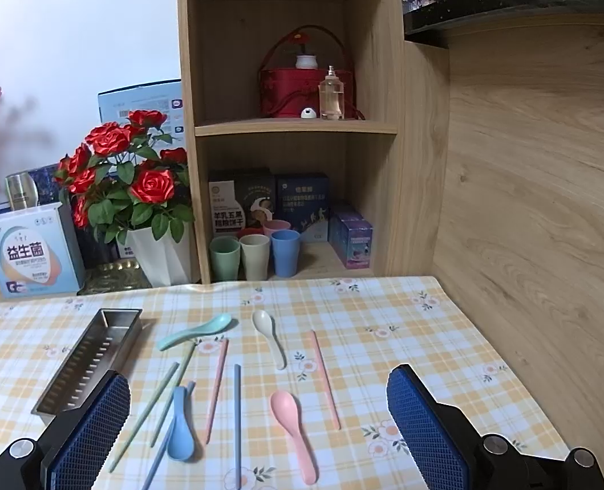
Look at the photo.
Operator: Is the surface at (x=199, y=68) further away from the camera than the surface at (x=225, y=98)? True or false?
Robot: False
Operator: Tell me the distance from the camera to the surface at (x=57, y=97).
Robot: The surface at (x=57, y=97) has a depth from the camera of 0.819 m.
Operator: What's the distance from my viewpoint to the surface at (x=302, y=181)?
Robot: The estimated depth of the surface at (x=302, y=181) from the camera is 0.983 m.
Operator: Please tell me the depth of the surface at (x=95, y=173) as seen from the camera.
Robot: The surface at (x=95, y=173) has a depth from the camera of 0.557 m.
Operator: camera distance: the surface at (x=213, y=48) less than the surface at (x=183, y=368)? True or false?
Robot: False
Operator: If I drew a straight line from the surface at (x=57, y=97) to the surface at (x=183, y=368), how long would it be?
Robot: A string stretched from the surface at (x=57, y=97) to the surface at (x=183, y=368) would measure 0.913 m.
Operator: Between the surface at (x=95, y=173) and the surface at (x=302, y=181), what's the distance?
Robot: From the surface at (x=95, y=173) to the surface at (x=302, y=181) it is 0.567 m.
